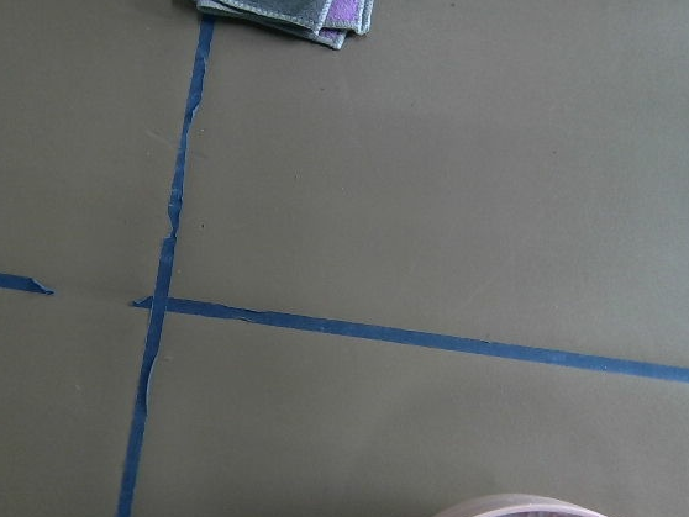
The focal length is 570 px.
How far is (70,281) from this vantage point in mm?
401

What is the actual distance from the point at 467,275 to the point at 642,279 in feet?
0.411

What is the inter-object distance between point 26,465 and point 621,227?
448mm

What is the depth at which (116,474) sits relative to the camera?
1.296ft

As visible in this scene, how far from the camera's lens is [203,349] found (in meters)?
0.400

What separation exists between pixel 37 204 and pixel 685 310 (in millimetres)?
466

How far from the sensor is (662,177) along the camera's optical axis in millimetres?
410

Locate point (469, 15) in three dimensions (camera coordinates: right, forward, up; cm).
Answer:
(9.2, 41.3, 17.8)

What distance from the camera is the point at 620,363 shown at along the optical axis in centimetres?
40.4

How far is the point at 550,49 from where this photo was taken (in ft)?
1.354

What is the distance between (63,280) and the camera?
0.401m

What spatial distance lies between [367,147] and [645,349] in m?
0.243

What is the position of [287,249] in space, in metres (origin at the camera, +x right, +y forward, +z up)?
(-0.041, 0.404, 0.006)

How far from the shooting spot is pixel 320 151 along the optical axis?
1.336 feet

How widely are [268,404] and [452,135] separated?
23.1cm

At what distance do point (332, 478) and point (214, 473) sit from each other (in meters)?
0.082

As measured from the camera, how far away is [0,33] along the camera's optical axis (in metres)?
0.407

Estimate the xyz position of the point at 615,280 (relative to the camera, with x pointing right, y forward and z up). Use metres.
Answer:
(0.193, 0.407, -0.016)
